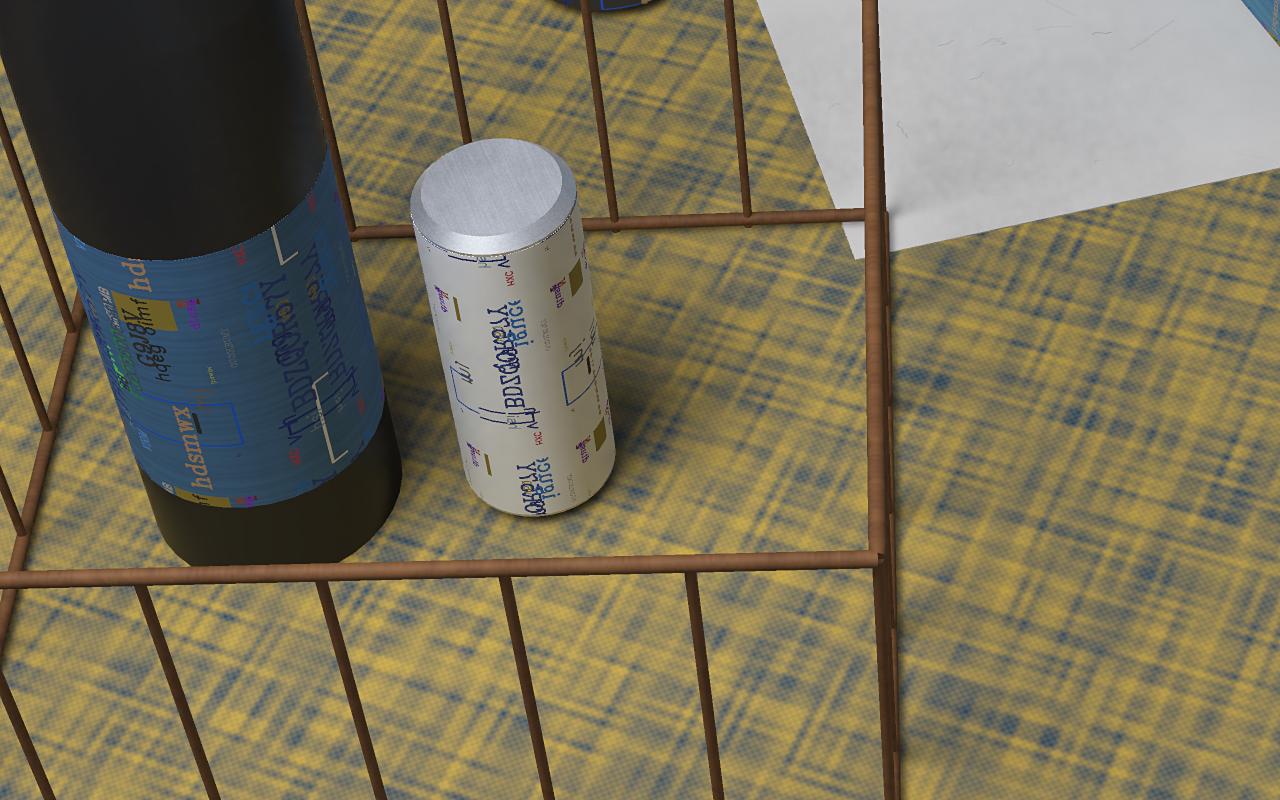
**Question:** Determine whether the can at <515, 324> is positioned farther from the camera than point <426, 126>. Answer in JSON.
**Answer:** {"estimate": false}

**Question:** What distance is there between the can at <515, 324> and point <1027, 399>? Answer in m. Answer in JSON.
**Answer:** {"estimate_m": 0.199}

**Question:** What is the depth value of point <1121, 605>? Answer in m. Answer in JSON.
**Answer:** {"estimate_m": 0.942}

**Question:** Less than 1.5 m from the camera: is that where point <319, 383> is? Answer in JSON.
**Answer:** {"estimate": true}

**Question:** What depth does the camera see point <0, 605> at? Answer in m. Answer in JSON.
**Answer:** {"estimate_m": 0.978}

